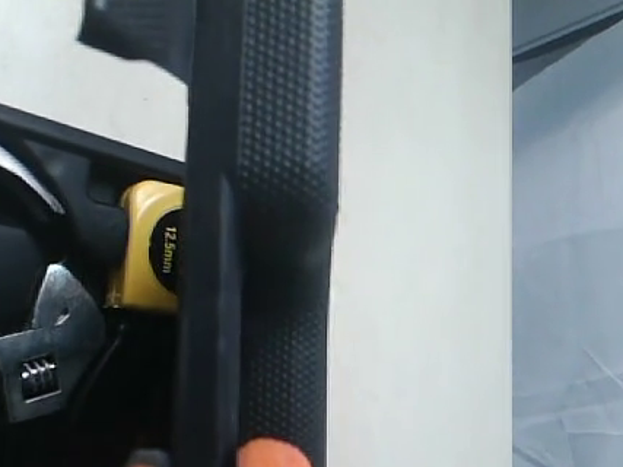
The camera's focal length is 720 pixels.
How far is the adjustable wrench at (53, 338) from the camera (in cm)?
27.8
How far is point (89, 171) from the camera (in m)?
0.29
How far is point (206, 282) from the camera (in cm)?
11.0
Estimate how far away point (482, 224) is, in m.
0.54
